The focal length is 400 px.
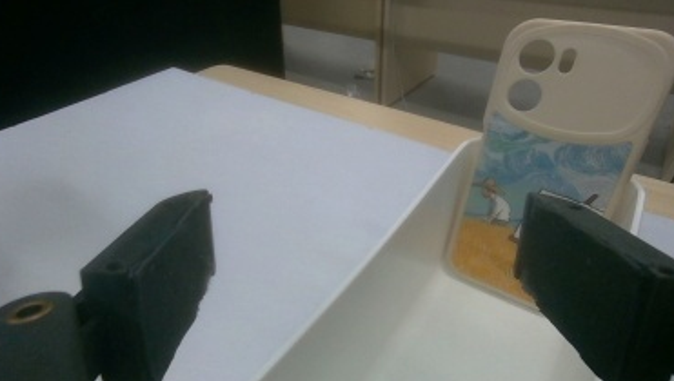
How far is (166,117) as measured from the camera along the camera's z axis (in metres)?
0.516

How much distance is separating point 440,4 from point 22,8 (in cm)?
136.9

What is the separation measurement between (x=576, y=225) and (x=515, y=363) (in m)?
0.192

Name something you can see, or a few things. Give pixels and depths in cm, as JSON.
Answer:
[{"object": "bin", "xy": [371, 285], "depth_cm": 18.9}, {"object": "phone case", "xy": [571, 138], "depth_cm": 21.8}]

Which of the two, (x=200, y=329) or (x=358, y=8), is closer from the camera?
(x=200, y=329)

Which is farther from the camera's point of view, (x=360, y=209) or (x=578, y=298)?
(x=360, y=209)

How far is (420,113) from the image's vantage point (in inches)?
76.14

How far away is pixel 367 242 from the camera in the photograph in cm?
32.4

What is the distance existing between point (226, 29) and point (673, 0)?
1.471m

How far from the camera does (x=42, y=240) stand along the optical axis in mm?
333

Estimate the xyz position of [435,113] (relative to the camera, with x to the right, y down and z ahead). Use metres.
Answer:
(0.478, -0.377, 1.933)

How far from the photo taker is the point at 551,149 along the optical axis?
225 mm

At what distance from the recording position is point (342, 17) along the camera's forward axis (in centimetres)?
185.0

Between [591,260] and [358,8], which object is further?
[358,8]

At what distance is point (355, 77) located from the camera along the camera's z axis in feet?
7.530

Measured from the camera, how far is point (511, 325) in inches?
10.04

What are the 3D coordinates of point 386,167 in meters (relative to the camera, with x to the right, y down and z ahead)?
(0.050, -0.024, 0.409)

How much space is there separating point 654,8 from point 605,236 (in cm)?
154.9
